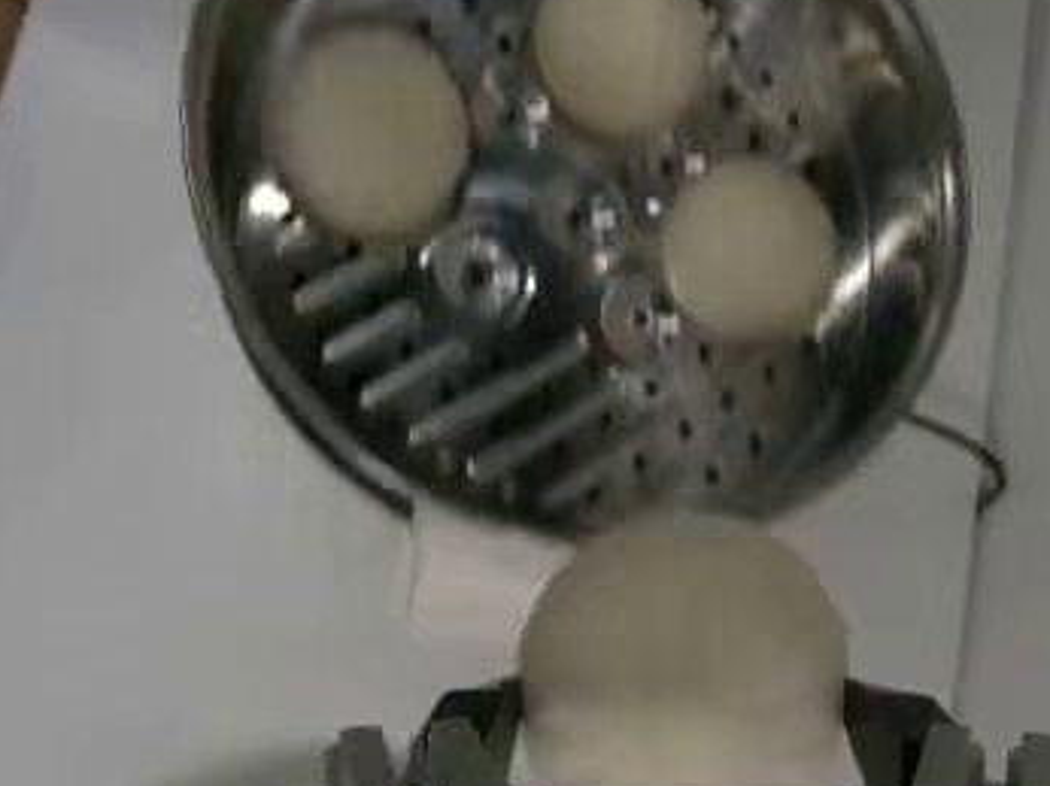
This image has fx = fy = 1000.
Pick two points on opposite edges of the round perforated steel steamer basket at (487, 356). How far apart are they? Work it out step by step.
Actual size: about 27.8 cm
Edges: (198, 220), (963, 220)
Apparent size = 963 - 198 = 765 px
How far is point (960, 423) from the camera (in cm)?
63.0
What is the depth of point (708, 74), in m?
0.454
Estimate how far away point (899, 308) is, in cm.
39.2
